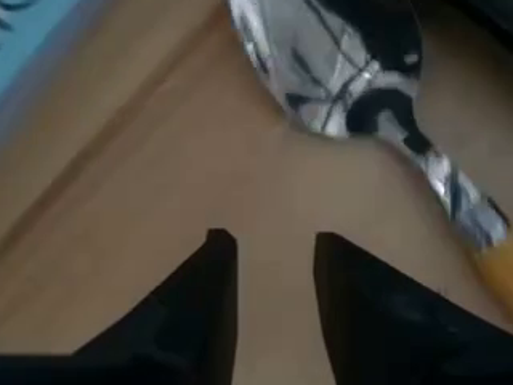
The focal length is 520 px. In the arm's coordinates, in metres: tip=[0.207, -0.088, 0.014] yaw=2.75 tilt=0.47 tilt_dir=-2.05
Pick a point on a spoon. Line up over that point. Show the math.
Spoon: at (335, 28)
Going straight down, the gripper lands at: (267, 253)
Offset right in the image ≈ 0.017 m
Offset up in the image ≈ 0.057 m
Image right, in the arm's axes = (cos(yaw), sin(yaw)) = (cos(2.75), sin(2.75)) = (-0.924, 0.382)
Image up, in the arm's axes = (-sin(yaw), cos(yaw)) = (-0.382, -0.924)
Move = offset right × image right + offset up × image up = 0.017 × (-0.924, 0.382) + 0.057 × (-0.382, -0.924) = (-0.037, -0.046) m
Target = tip + move = (0.207, -0.088) + (-0.037, -0.046) = (0.170, -0.134) m
Distance to move = √((-0.037)² + (-0.046)²) = 0.059 m
Lined up to begin with (within 0.02 m)? 0.059 ≥ 0.02, so no
